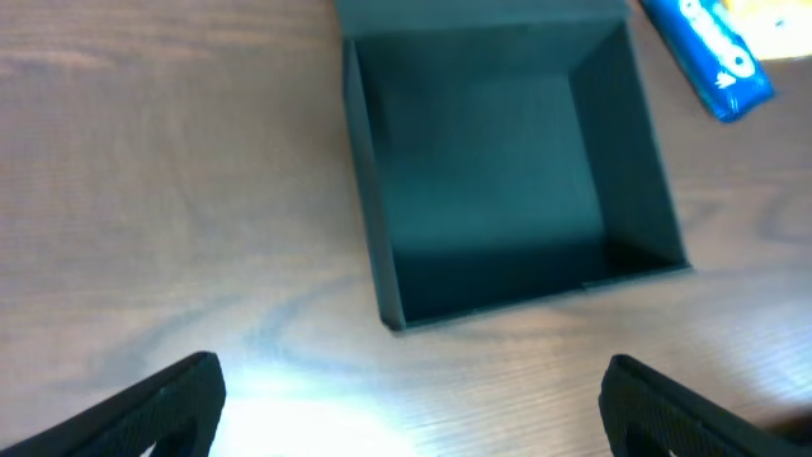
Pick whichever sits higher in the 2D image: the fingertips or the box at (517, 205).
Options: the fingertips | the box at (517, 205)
the box at (517, 205)
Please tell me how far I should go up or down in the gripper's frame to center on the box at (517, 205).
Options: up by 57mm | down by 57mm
down by 57mm
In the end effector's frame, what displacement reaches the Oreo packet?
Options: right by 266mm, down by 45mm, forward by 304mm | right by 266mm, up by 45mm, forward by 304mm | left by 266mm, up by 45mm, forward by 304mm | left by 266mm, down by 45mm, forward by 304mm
right by 266mm, up by 45mm, forward by 304mm
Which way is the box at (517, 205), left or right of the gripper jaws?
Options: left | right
right
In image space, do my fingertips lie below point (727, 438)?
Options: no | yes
no
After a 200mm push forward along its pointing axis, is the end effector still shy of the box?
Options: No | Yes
Yes
